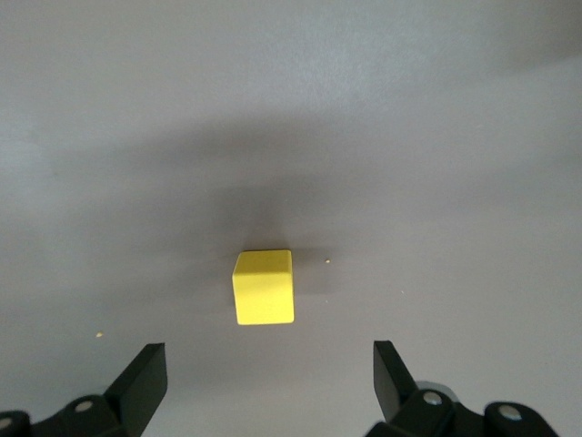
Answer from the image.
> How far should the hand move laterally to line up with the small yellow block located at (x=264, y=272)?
0.5 in to the left, approximately.
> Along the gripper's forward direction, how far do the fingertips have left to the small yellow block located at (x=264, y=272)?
Roughly 5.2 in.
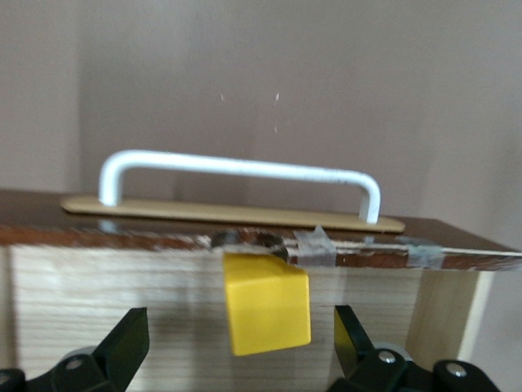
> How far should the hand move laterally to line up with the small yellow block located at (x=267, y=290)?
0.5 in to the right, approximately.
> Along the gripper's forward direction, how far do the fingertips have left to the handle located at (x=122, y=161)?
Roughly 0.5 in.
